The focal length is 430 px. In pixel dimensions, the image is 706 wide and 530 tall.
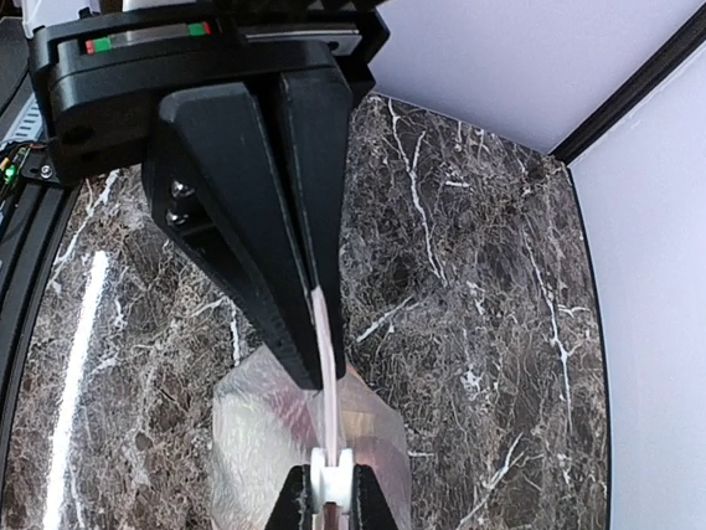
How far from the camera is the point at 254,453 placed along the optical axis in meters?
0.205

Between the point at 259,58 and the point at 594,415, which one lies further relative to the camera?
the point at 594,415

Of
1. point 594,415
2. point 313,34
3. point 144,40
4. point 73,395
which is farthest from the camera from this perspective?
point 594,415

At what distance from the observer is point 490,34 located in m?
0.527

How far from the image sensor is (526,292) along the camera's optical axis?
534mm

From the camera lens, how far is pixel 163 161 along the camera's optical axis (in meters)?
0.096

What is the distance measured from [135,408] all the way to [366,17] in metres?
0.354

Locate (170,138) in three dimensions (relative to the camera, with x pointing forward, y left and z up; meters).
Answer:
(0.083, 0.039, 0.027)

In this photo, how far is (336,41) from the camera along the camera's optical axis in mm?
114

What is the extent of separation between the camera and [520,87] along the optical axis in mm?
610

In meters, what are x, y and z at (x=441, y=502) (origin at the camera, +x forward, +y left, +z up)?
(0.386, -0.094, -0.243)

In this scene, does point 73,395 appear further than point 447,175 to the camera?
No

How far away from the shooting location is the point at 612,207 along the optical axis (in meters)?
0.607

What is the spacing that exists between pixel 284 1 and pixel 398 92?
2.027ft

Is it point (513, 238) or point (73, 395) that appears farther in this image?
point (513, 238)

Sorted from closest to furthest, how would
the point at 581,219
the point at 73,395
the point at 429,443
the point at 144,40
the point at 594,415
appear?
the point at 144,40 < the point at 73,395 < the point at 429,443 < the point at 594,415 < the point at 581,219

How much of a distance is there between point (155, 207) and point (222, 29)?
59 mm

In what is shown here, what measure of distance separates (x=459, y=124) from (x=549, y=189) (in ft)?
0.596

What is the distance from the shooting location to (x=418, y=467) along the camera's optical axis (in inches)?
15.54

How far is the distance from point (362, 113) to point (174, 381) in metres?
0.417

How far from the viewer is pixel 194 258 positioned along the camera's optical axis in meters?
0.125

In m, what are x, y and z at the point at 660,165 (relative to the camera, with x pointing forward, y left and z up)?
(0.520, -0.470, 0.150)

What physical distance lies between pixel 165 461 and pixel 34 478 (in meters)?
0.129
